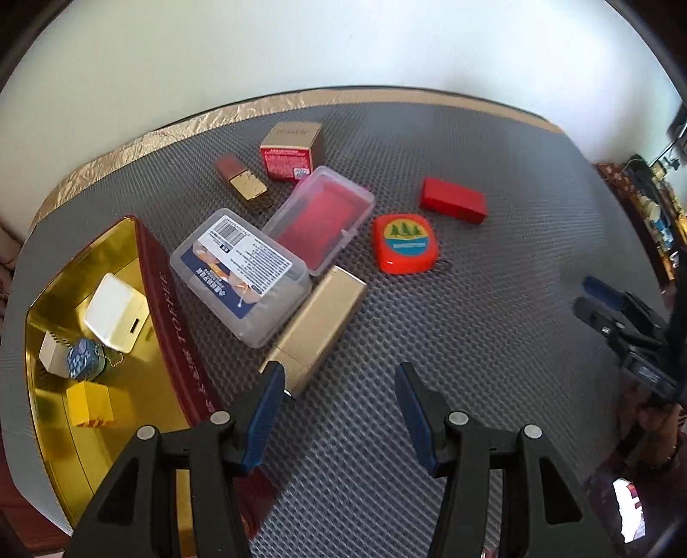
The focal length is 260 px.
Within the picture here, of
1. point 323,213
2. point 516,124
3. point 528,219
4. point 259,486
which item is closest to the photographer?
point 259,486

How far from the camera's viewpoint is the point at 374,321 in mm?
183

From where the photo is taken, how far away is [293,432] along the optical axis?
153mm

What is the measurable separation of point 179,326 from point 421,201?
0.221m

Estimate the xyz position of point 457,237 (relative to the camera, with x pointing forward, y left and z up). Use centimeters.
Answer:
(21.6, -10.3, 5.1)

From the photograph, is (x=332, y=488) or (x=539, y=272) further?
(x=539, y=272)

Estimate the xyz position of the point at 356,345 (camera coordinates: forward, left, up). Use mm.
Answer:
(177, -10, -34)

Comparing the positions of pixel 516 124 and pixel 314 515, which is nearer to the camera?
pixel 314 515

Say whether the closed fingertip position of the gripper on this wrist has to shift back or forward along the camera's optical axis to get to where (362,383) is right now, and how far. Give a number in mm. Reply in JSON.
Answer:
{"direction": "forward", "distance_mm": 37}

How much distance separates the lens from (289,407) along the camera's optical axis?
159mm

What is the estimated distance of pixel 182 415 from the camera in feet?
0.496

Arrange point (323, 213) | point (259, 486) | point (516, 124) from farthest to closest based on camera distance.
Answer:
point (516, 124), point (323, 213), point (259, 486)

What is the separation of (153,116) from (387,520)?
56.9 centimetres

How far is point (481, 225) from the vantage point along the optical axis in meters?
0.223

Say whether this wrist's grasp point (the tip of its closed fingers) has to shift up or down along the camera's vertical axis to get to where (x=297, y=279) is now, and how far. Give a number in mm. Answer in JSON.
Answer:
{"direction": "up", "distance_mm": 44}

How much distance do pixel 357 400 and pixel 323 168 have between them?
0.171m

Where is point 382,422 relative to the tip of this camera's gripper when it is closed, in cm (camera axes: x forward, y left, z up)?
(2.7, -2.7, -4.8)

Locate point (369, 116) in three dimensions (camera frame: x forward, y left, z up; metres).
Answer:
(0.282, -0.037, 0.226)

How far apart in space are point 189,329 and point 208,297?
47mm

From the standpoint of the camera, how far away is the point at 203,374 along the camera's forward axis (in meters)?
0.155

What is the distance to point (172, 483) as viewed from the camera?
0.182 feet

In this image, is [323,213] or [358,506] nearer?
[358,506]

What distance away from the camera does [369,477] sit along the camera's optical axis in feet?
0.470

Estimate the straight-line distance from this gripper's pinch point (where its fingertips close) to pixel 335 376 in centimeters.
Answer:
4.2

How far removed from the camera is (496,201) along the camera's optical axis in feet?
0.781

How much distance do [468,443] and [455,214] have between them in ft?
0.682

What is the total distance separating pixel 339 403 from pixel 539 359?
0.172m
